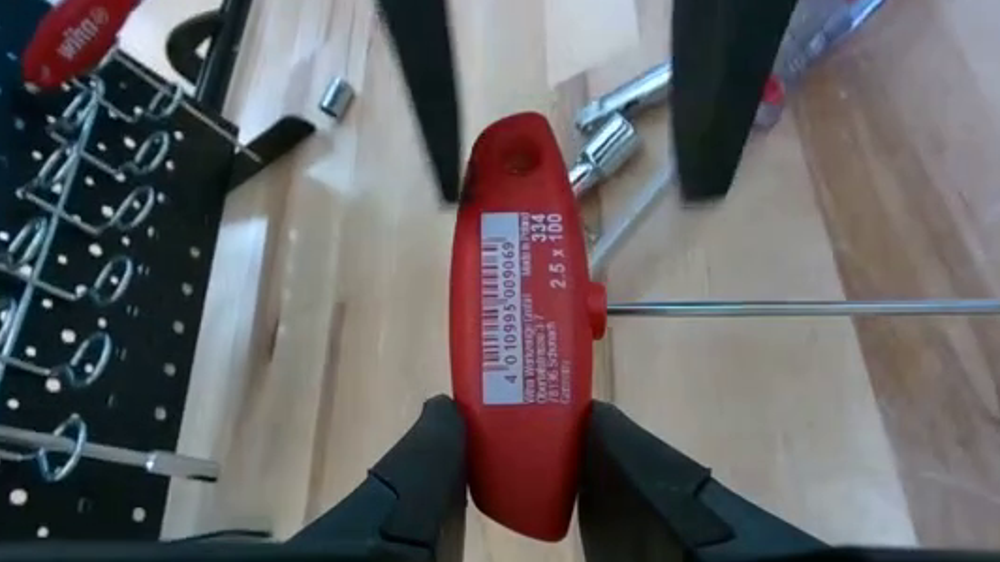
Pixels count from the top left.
longest dimension the red T-handled key at (525, 297)
(A) 204 mm (B) 331 mm (C) 77 mm (D) 125 mm
Answer: (C) 77 mm
In this picture, how far from the camera is the red T-handled key at (525, 297)?
(A) 105 mm (B) 170 mm
Answer: (A) 105 mm
What width must the gripper clear to close on the red T-handled key at (525, 297)?
(A) 43 mm (B) 17 mm (C) 27 mm
Answer: (C) 27 mm
